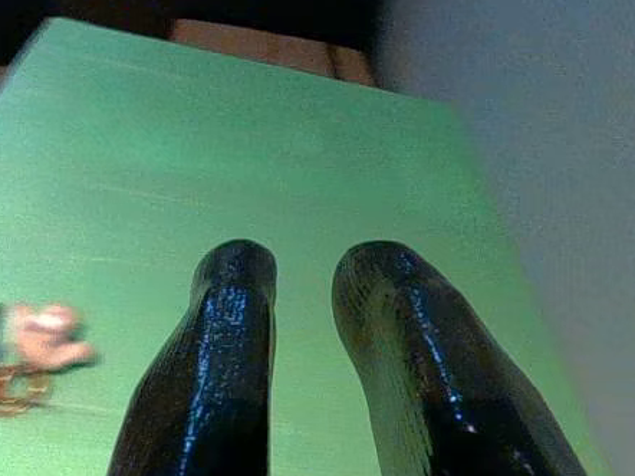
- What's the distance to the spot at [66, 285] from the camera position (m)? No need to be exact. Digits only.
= 0.33
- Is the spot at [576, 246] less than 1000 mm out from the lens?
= yes
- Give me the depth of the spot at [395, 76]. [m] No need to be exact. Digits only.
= 0.82
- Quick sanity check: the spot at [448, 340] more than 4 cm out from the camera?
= yes
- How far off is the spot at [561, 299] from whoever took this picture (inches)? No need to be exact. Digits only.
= 17
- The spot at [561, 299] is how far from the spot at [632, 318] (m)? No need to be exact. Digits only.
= 0.07
